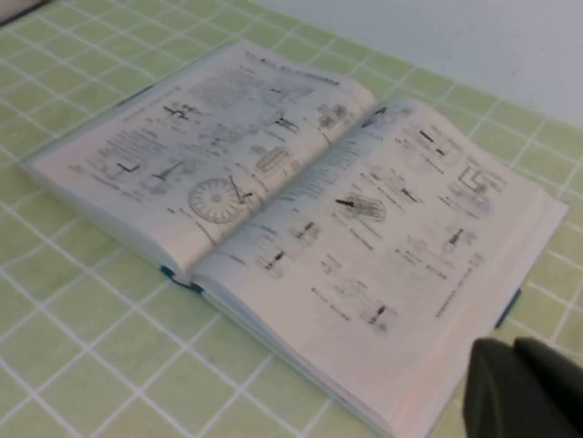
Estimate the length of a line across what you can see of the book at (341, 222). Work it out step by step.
Real size ≈ 36.8 cm
Edges: (153, 86), (490, 330)
Size in the image = √((490 - 153)² + (330 - 86)²) = 416 px
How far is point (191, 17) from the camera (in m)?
0.626
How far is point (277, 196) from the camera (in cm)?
43.1
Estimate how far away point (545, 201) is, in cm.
47.2
